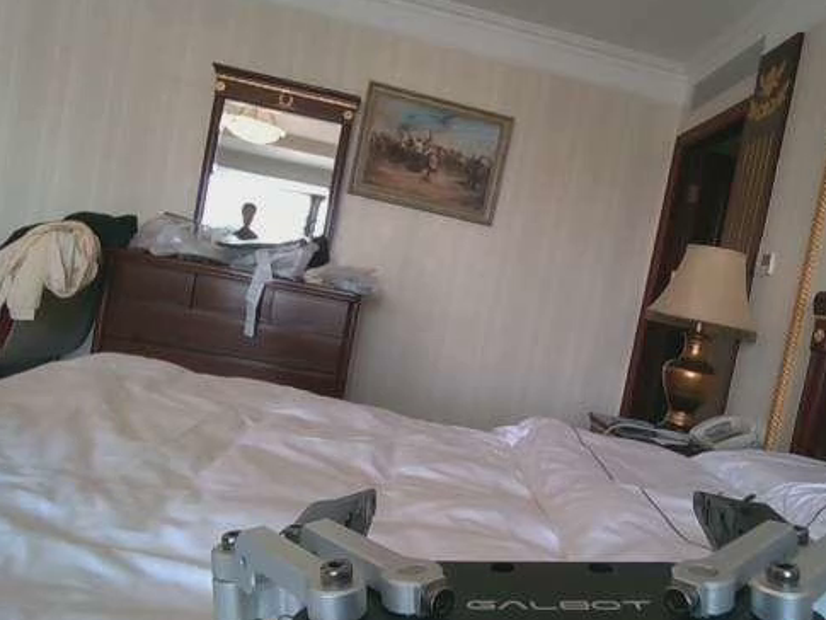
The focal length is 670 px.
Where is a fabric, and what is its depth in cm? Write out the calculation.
Pixel: (55, 259)
Opposite edges: (19, 238), (57, 295)
Size in pixels = sqrt((57 - 19)^2 + (295 - 238)^2) = 69 px
Physical size: about 28.7 cm
Depth = focal length * physical size / size in pixels = 670 * 28.7 / 69 = 278.7 cm
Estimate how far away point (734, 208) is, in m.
3.002
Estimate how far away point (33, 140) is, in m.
3.400
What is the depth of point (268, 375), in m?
3.204
